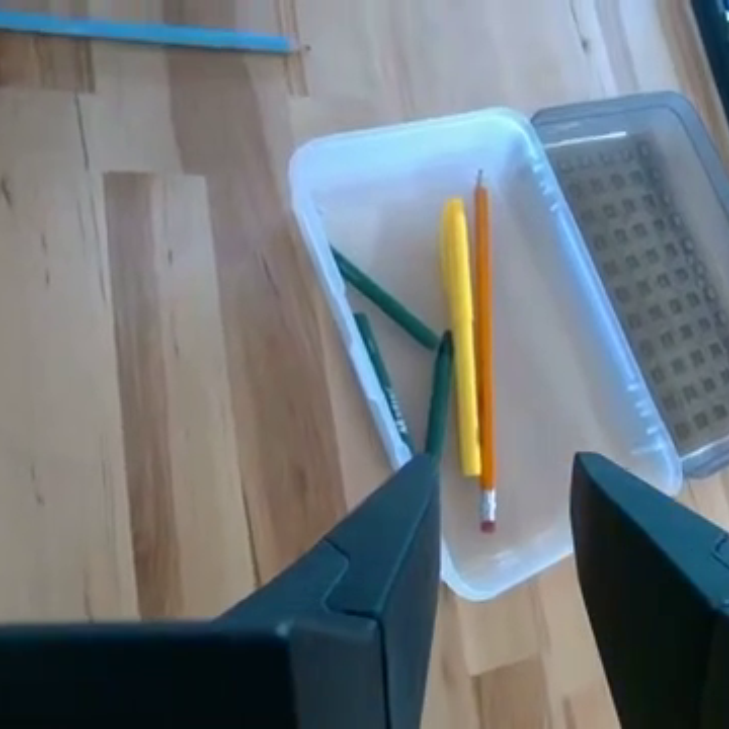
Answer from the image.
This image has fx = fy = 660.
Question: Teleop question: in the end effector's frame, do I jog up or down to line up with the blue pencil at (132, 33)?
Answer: up

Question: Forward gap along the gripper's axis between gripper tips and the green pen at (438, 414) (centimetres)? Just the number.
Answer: 19.2

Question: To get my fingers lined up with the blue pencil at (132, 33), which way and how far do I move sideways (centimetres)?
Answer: left: 15.9

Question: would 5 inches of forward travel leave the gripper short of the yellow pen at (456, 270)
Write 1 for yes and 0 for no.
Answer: 1

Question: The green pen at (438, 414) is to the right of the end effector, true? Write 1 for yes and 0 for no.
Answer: 0

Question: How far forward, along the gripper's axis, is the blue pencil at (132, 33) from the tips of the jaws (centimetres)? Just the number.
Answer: 25.1

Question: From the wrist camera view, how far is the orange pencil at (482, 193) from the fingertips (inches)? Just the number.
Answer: 10.6

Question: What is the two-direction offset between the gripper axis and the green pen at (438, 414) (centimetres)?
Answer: left: 1.2; down: 7.6

